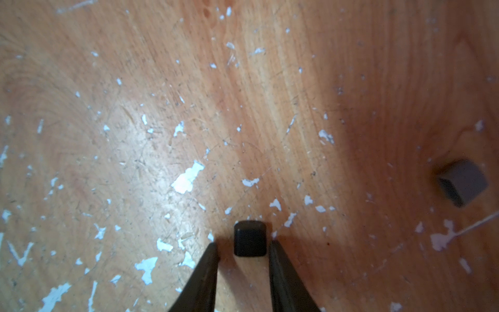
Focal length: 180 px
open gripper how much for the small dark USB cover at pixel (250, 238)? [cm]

1.8 centimeters

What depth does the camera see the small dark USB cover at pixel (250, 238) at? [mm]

93 millimeters

